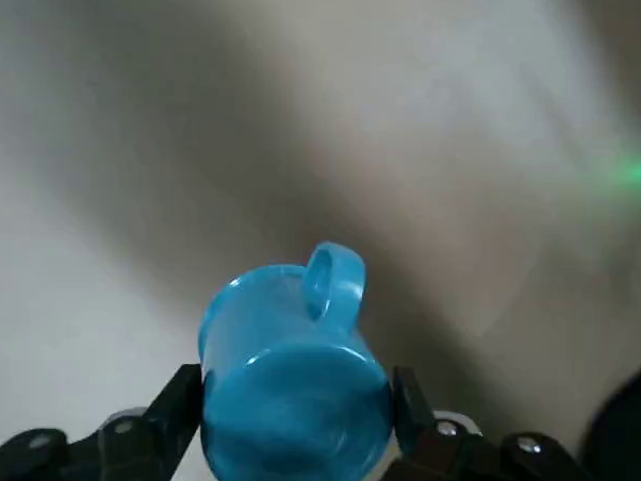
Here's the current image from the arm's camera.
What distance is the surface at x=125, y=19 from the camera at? around 41.6 centimetres
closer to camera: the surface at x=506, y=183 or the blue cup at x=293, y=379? the blue cup at x=293, y=379
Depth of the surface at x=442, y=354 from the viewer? around 56.3 centimetres
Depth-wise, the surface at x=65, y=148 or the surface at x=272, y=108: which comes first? the surface at x=65, y=148
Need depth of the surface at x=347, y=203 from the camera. around 50.8 centimetres
